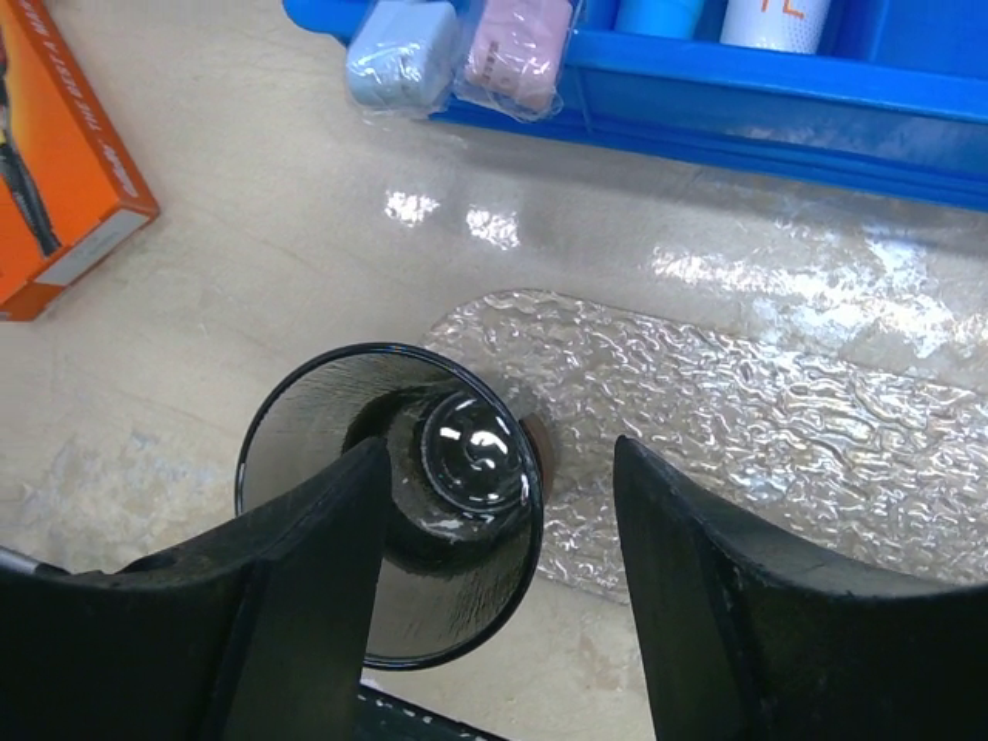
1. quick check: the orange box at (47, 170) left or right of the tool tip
Left.
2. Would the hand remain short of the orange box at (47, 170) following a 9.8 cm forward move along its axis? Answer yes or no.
Yes.
